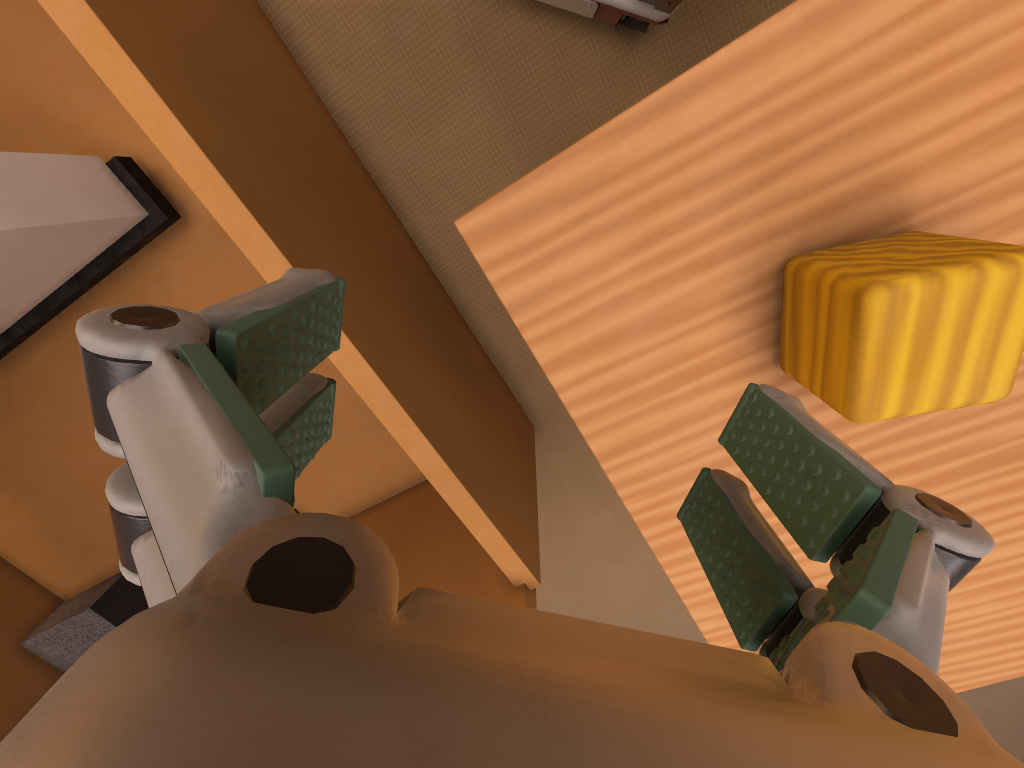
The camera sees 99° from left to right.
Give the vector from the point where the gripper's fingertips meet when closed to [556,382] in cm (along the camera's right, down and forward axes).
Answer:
(2.6, -0.9, 18.4)

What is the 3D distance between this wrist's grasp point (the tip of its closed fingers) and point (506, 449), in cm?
77.4

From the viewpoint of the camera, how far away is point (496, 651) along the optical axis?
3.5cm

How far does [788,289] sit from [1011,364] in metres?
0.104

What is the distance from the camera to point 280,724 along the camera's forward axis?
0.026 m

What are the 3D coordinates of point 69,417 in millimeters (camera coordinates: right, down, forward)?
(-1175, 89, 1164)

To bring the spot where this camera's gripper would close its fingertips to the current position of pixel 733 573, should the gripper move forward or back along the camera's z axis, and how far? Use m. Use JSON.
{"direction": "back", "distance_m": 0.017}

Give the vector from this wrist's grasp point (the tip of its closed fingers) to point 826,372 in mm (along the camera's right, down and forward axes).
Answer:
(170, -14, 116)

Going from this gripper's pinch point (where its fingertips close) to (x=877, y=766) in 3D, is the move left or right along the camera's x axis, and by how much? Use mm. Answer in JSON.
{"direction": "right", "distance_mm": 22}

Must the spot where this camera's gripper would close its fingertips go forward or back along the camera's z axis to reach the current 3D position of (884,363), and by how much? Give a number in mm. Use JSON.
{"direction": "forward", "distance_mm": 87}

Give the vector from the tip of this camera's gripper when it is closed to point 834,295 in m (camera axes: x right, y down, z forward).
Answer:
(0.161, -0.053, 0.097)

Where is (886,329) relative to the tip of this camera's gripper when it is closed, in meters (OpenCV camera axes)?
(0.173, -0.034, 0.080)

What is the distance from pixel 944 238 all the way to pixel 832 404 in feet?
0.339

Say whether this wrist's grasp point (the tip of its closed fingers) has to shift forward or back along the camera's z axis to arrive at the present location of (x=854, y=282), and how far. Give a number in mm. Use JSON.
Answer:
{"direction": "forward", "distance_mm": 84}

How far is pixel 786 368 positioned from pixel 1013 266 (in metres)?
0.110

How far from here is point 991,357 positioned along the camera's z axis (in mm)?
213

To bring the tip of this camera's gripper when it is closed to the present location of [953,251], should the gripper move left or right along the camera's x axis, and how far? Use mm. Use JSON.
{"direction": "right", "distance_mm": 210}

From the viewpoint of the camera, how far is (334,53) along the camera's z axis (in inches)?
33.11

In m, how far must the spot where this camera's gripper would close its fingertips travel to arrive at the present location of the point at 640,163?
0.194

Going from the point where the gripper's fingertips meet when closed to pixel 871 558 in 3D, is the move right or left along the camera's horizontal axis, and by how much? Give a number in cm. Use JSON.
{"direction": "right", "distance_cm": 4.6}
